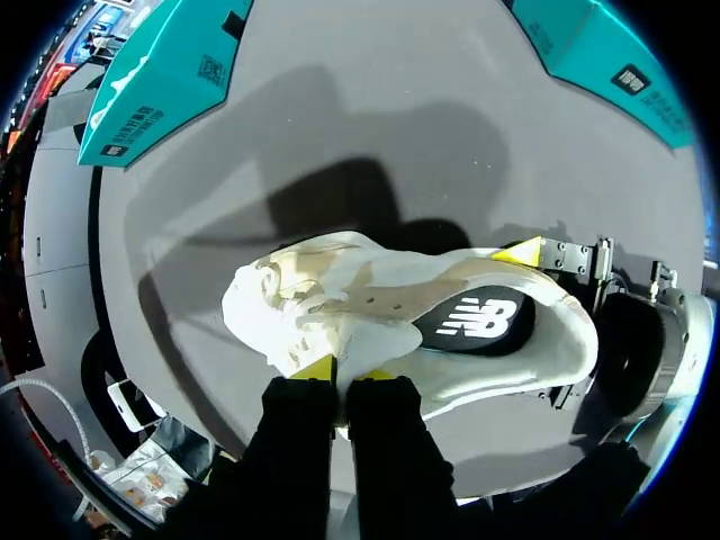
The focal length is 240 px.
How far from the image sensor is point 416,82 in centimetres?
17.0

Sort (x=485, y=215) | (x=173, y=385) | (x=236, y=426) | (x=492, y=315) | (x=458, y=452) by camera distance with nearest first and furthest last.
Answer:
(x=492, y=315) < (x=485, y=215) < (x=458, y=452) < (x=236, y=426) < (x=173, y=385)

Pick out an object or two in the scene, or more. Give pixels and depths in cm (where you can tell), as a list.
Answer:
- shoe [338,280]
- dark insole [471,321]: 15.2 cm
- white tongue [354,343]

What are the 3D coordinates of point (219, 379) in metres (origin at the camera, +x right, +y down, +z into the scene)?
(-0.200, 0.171, 0.296)

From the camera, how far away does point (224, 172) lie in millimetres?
240

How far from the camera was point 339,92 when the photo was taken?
0.19m

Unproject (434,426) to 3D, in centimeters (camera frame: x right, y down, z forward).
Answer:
(9.7, 18.3, 21.7)

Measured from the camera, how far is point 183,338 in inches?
12.11

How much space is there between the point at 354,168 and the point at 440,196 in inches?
3.11

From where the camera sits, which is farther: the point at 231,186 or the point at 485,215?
the point at 231,186

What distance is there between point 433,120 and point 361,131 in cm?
6.7

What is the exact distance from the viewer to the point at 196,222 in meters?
0.26

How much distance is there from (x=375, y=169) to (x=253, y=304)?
15.1 centimetres

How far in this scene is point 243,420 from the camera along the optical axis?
0.30 meters

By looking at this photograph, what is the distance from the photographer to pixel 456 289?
110 millimetres

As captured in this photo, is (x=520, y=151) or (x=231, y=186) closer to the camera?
(x=520, y=151)

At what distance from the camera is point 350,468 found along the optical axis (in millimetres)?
260

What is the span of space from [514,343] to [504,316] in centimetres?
2.5
